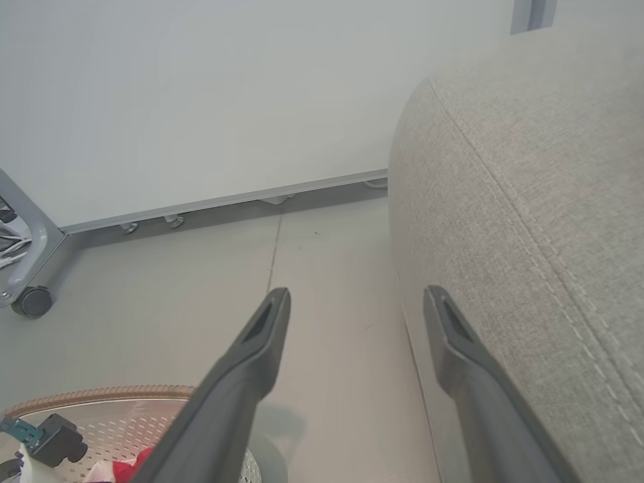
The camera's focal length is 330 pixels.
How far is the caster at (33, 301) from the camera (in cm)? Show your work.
Actual span ≈ 6.6 cm
Edge pixels: (22, 315), (46, 288)
Apparent span = √((46 − 22)² + (315 − 288)²) = 36 px
Depth = focal length × actual span / apparent span = 330 × 6.6 / 36 = 60.5 cm
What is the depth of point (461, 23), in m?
0.51
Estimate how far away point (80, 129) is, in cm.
56.1
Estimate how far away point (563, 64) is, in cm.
20.0
